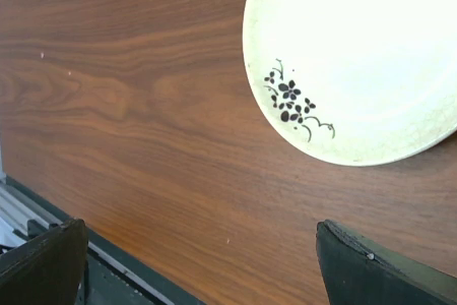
<question>how far forward along the gripper's axis is the plate at <374, 54> relative to the finger tips
Roughly is fine. Tell me briefly.</question>
<answer>10 cm from the fingertips.</answer>
<question>Where does the plate at <374, 54> sit laterally compared with the fingertips? Roughly is fine. Answer in a sentence.</question>
<answer>It's 9 cm to the right.</answer>
